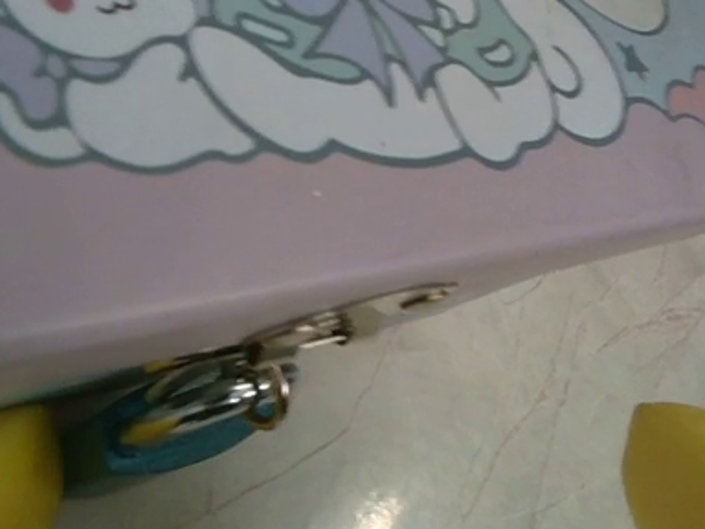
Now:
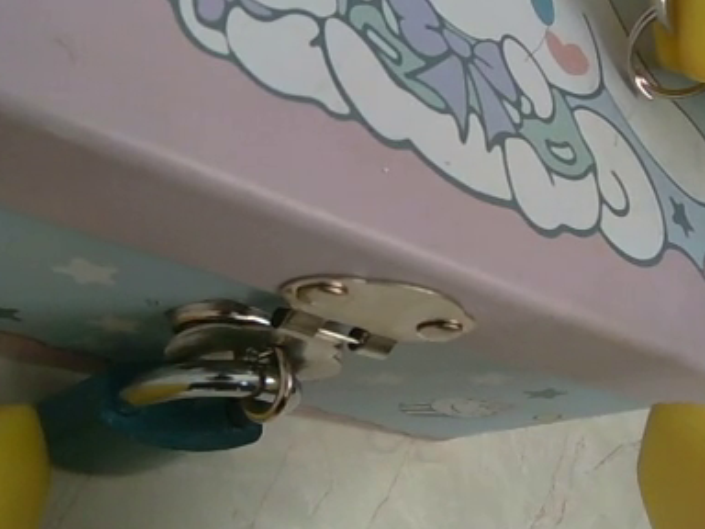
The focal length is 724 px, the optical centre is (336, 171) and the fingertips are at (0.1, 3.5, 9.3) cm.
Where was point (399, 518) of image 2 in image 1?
[385, 406]
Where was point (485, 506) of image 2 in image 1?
[479, 390]
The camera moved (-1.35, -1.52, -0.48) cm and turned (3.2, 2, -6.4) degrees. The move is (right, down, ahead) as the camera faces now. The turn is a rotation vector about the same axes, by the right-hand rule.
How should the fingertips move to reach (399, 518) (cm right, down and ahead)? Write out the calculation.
In image 1: (385, 406)
Lens distortion: small
Corrected for the turn = (385, 406) rotated by (-3.2, -2, 6.4) degrees = (331, 454)
Disparity in x = 331 - 399 = -68 px
Pixels from centre = 331 - 336 = -5 px
Depth = (focal length * move right - pixels from centre * move ahead) / disparity = (724 * (-1.35) - (-5) * (-0.48)) / (-68) = (-977.4 - 2.4) / (-68) = -979.8 / (-68) = 14.4 cm
Right of the camera = (x - centre x) * depth / focal length = (399 - 336) * 14.4 / 724 = 1.3 cm
Down from the camera = (y - centre y) * depth / focal length = (518 - 171) * 14.4 / 724 = 6.9 cm
Offset = (right, down, depth) - fingertips = (1.3, 6.9, 14.4) - (0.1, 3.5, 9.3) = (1.2, 3.4, 5.1) cm
Between the fingers? no
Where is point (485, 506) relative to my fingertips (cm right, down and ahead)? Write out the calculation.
In image 1: (479, 390)
Lens distortion: small
Corrected for the turn = (479, 390) rotated by (-3.2, -2, 6.4) degrees = (428, 447)
Disparity in y = 447 - 506 = -59 px
Pixels from centre = 447 - 171 = 276 px
Depth = (focal length * move down - pixels from centre * move ahead) / disparity = (724 * (-1.52) - 276 * (-0.48)) / (-59) = (-1100.48 - (-132.48)) / (-59) = -968 / (-59) = 16.4 cm
Right of the camera = (x - centre x) * depth / focal length = (485 - 336) * 16.4 / 724 = 3.4 cm
Down from the camera = (y - centre y) * depth / focal length = (506 - 171) * 16.4 / 724 = 7.6 cm
Offset = (right, down, depth) - fingertips = (3.4, 7.6, 16.4) - (0.1, 3.5, 9.3) = (3.3, 4.1, 7.1) cm
Between the fingers? no
